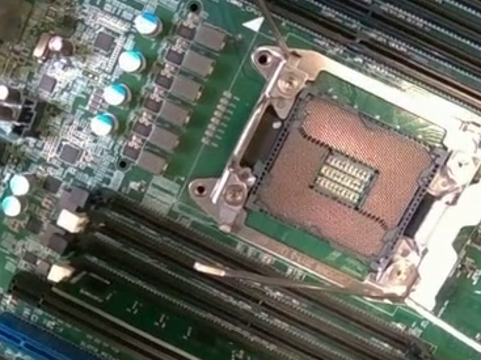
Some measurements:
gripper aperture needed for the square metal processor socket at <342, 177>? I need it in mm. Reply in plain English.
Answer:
Side to side, the width of the square metal processor socket at <342, 177> is about 59 mm.
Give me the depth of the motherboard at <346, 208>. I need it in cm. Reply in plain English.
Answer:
The distance between the lens and the motherboard at <346, 208> is 19.9 cm.
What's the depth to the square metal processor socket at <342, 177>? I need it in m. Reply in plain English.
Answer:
The distance between the lens and the square metal processor socket at <342, 177> is 0.199 m.
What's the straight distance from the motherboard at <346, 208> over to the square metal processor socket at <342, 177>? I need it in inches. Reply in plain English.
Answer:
Straight-line distance, the motherboard at <346, 208> to the square metal processor socket at <342, 177>: 0.5 in.
